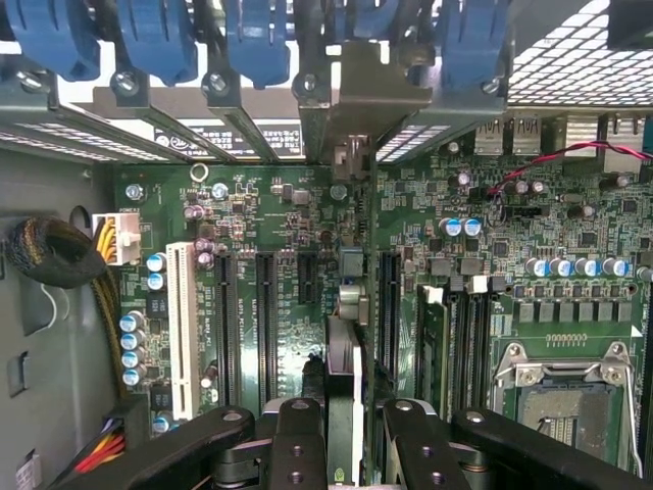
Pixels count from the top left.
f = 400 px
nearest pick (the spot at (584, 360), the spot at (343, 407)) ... The spot at (343, 407)
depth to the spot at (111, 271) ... 19.2cm
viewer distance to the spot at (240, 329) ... 20.3cm
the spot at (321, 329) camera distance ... 20.4cm
